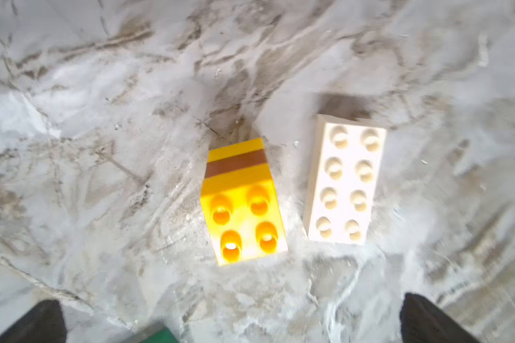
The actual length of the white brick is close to 6.5cm.
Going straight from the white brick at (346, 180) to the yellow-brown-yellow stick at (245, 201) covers 6.7cm.
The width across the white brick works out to 3.5cm.
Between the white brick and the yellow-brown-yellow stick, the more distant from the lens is the white brick.
